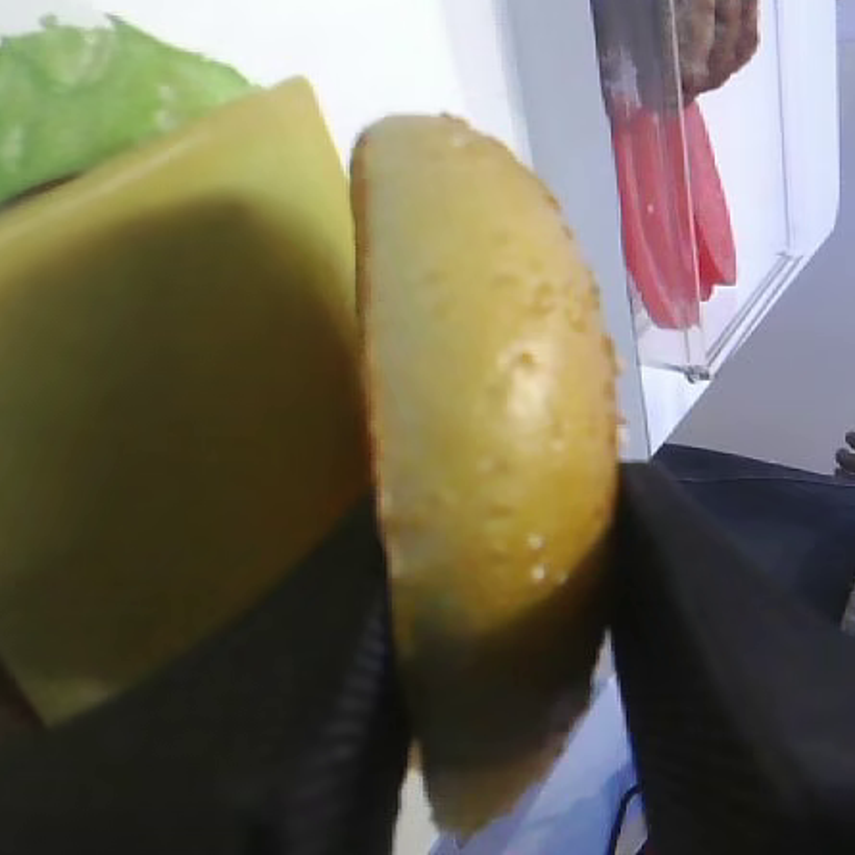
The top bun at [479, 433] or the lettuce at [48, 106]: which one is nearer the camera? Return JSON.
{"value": "top bun"}

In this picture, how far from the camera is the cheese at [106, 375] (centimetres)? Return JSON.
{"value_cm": 12}

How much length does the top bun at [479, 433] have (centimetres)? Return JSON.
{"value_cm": 8}

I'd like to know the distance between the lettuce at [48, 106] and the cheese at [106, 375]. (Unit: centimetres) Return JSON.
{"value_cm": 4}

